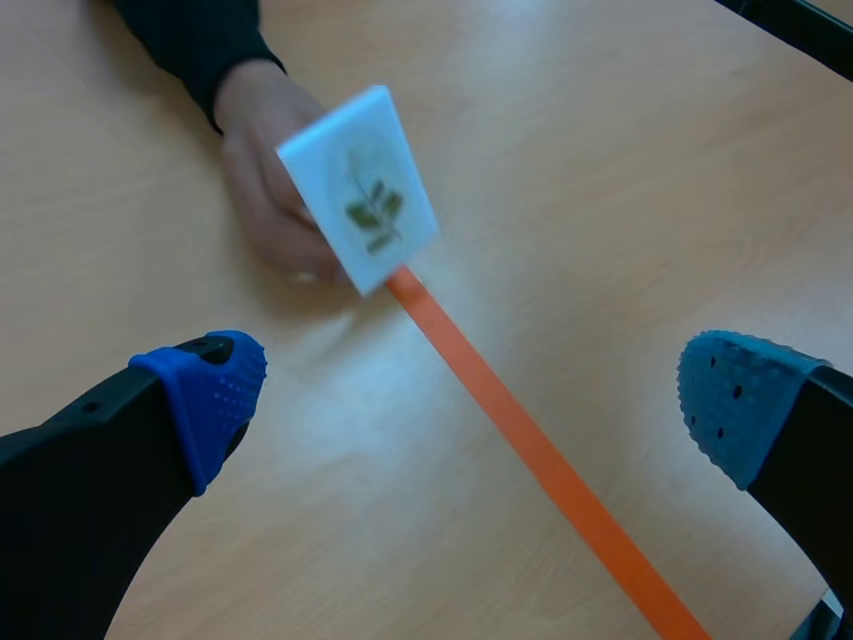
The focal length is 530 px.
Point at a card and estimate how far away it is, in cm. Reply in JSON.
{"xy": [351, 167], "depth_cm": 24.4}
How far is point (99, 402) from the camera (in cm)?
7.7
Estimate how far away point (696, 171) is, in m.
0.40
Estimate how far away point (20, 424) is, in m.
0.24
